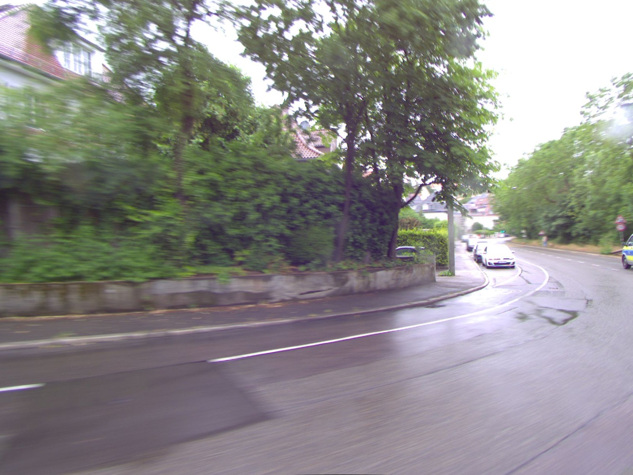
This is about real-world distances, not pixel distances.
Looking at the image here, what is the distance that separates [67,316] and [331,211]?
6597 millimetres

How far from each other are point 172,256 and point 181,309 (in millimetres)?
1155

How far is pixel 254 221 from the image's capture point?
1010 centimetres

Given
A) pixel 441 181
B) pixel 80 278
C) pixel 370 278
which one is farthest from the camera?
pixel 441 181

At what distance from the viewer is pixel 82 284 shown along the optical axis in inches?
307

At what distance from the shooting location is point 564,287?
44.4 feet

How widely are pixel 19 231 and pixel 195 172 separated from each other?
360 centimetres

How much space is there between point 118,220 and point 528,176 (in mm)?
55029

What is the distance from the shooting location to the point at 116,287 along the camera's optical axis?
316 inches

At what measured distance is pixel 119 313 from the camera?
8.00 metres

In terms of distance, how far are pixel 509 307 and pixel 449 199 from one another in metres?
4.17

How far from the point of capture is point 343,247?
1208cm

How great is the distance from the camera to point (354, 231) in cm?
1231

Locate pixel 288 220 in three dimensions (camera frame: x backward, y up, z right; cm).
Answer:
(-1081, 45, -75)

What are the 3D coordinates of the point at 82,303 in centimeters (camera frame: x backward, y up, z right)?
(-779, -122, -445)

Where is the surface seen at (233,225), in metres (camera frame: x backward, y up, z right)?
(-9.97, 0.29, -2.07)

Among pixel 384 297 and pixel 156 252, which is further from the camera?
pixel 384 297

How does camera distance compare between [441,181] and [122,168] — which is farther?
[441,181]

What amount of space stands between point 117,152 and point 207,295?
12.1ft

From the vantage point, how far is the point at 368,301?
10247 mm

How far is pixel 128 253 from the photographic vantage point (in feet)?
27.6

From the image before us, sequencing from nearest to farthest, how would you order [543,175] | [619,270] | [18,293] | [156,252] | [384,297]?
[18,293] < [156,252] < [384,297] < [619,270] < [543,175]

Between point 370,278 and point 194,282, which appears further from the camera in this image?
point 370,278
